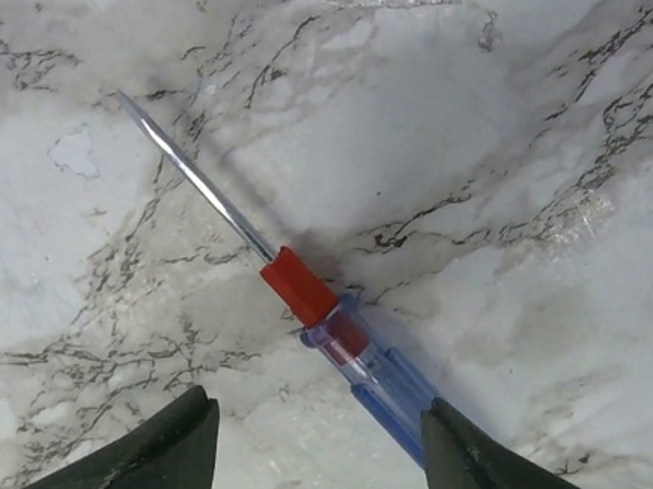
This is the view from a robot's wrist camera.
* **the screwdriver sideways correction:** right: 0.021 m
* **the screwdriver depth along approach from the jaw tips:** 0.025 m
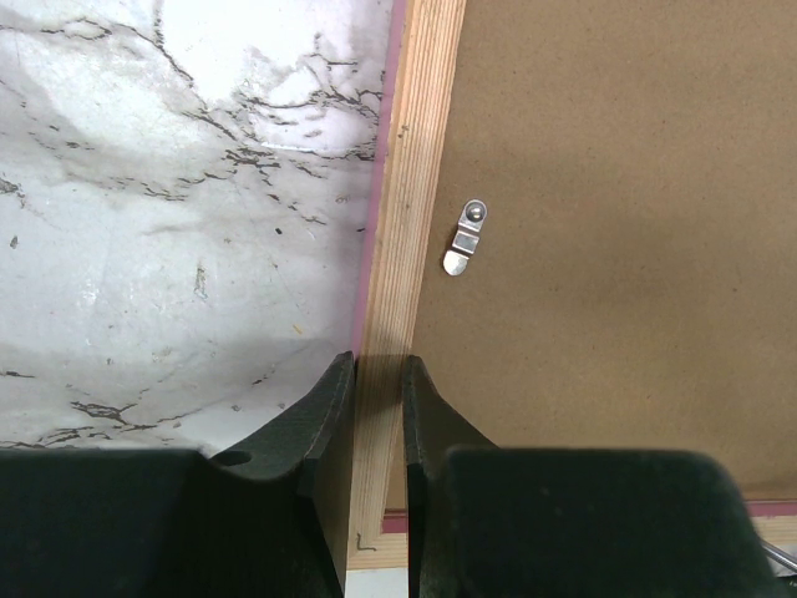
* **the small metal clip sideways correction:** right: 0.029 m
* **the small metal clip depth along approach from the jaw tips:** 0.037 m
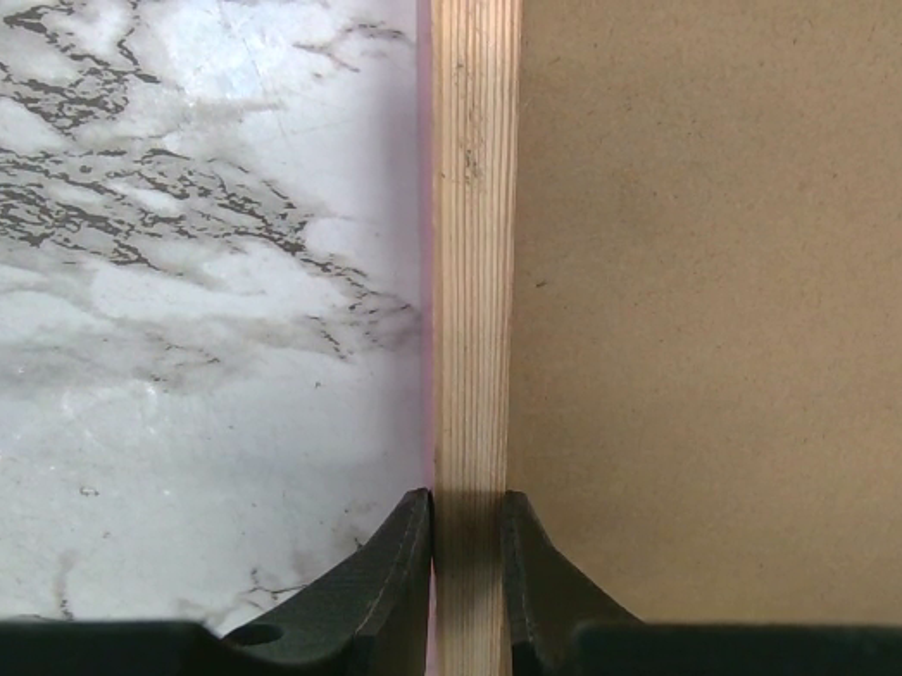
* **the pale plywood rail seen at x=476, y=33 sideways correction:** right: 0.003 m
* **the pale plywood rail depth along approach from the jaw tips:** 0.047 m
